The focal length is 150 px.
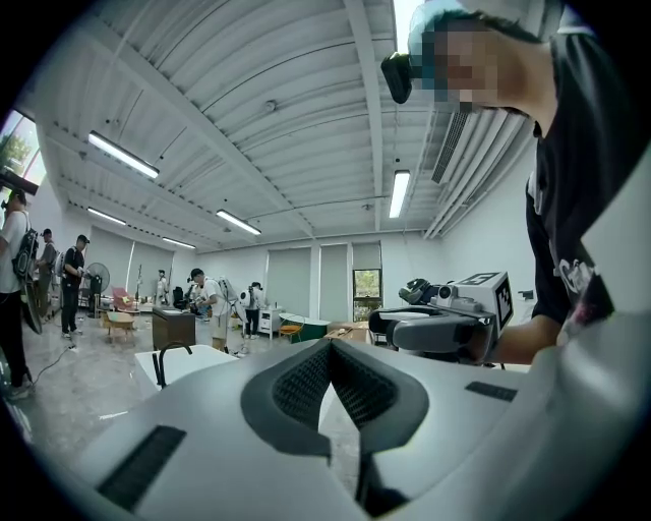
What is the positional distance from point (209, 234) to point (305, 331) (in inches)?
163.34

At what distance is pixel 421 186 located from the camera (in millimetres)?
2201

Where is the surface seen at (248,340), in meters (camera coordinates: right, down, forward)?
(-1.869, 1.942, 3.248)

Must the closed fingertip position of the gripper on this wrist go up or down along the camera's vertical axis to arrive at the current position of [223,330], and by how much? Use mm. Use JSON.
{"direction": "down", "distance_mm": 1002}

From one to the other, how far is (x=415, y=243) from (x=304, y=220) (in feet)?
9.125

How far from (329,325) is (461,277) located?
2912mm

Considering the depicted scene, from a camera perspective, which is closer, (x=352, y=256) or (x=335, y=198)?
(x=335, y=198)

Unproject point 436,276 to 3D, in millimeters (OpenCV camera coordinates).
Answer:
(2648, 382, 3199)

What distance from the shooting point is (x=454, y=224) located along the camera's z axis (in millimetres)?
2541

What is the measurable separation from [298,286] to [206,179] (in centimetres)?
323.8

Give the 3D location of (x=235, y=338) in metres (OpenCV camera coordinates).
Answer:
(-2.257, 1.952, 3.274)

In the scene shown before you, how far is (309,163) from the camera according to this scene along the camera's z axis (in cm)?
191.9

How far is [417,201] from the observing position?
2620 mm

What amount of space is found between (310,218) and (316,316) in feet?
8.184

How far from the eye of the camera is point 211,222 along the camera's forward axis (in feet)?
10.023

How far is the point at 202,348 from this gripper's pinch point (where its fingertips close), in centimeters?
188.5

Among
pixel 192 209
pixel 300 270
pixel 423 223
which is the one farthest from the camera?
pixel 300 270

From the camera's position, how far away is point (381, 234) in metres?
3.805

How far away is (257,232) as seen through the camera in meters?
3.384

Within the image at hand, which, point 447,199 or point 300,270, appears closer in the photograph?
point 447,199

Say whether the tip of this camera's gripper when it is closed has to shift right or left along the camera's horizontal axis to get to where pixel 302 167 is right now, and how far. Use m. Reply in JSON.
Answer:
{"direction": "left", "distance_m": 0.342}

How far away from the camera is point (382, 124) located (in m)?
1.298

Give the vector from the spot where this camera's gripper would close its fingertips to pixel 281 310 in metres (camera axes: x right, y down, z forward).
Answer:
(-1.225, 1.327, 3.875)

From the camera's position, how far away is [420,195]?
7.957 feet

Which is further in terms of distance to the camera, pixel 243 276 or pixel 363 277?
pixel 243 276

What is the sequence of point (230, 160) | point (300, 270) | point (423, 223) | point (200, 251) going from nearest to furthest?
point (230, 160), point (423, 223), point (300, 270), point (200, 251)

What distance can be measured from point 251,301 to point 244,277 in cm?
142.5
